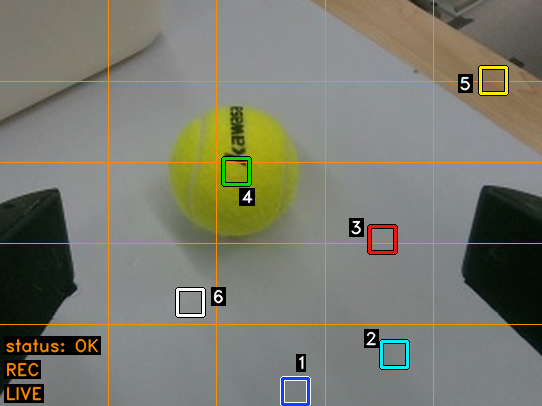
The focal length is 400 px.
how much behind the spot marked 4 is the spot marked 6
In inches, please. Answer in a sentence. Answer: Seen from the camera, the spot marked 6 lies further off than the spot marked 4 by about 1.1 inches.
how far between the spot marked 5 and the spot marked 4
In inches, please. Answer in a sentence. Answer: The vector from the spot marked 5 to the spot marked 4 has a length of 11.0 inches.
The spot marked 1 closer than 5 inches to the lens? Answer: No.
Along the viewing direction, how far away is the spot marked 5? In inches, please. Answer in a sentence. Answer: The camera depth at the spot marked 5 is 13.8 inches.
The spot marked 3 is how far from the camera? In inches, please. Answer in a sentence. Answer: The spot marked 3 has a depth from the camera of 9.3 inches.
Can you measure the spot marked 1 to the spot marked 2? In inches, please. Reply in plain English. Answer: Straight-line distance, the spot marked 1 to the spot marked 2: 2.1 inches.
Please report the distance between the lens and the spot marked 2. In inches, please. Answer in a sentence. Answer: The spot marked 2 has a depth from the camera of 8.0 inches.
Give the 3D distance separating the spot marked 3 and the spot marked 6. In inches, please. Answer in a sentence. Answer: The distance from the spot marked 3 to the spot marked 6 is 4.5 inches.
